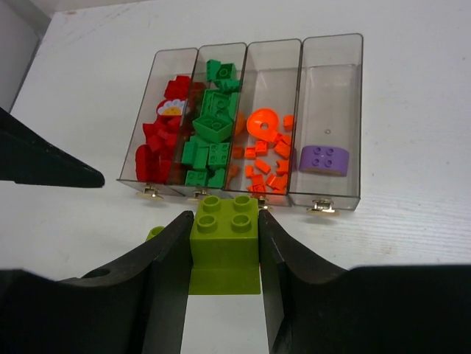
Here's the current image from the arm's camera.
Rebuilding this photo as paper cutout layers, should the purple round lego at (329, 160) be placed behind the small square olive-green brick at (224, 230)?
yes
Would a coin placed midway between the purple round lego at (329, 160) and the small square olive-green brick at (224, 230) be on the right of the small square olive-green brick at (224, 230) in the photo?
yes
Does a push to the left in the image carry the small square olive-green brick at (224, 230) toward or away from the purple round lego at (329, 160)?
away from
